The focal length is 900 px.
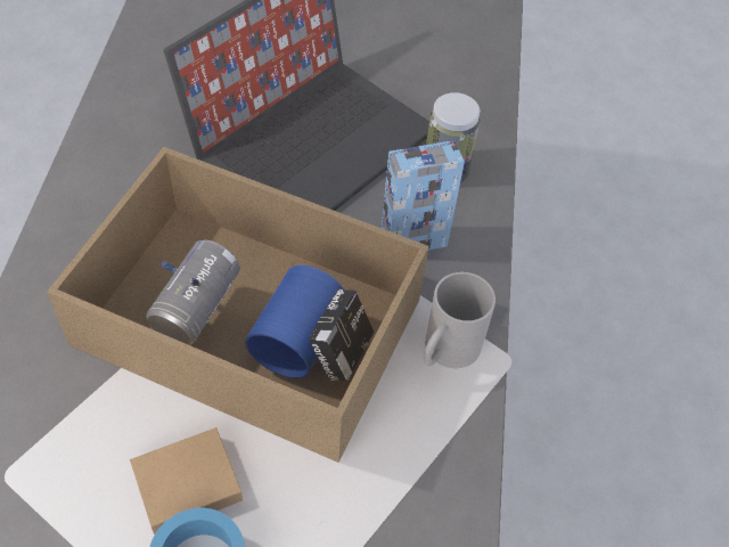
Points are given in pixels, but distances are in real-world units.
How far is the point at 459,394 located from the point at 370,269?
0.665ft

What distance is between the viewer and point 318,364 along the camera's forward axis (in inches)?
45.23

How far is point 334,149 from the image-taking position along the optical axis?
1.355m

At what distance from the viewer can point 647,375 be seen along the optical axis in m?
2.143

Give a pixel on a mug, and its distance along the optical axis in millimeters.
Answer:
(453, 333), 1092 millimeters

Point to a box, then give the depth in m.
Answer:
[423,192], 1.158 m

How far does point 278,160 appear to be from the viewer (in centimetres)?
133.7

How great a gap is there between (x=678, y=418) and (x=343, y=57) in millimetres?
1183

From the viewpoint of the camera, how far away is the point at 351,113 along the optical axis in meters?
1.401

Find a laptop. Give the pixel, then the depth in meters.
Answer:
(287, 101), 1.409 meters

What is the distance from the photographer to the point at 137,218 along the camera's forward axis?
1.181 m

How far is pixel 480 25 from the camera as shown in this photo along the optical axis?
156.0 centimetres

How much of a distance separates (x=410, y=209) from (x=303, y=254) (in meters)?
0.165

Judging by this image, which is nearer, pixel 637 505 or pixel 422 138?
pixel 422 138

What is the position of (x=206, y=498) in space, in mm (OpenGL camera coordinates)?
(-178, -253, -1013)

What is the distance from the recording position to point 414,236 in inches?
48.51

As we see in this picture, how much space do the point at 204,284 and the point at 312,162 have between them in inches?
13.01

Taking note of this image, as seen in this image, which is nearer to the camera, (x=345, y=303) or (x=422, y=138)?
(x=345, y=303)

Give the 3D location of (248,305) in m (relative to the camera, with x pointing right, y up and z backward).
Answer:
(-0.154, -0.043, -1.195)

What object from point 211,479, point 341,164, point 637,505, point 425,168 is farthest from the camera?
point 637,505
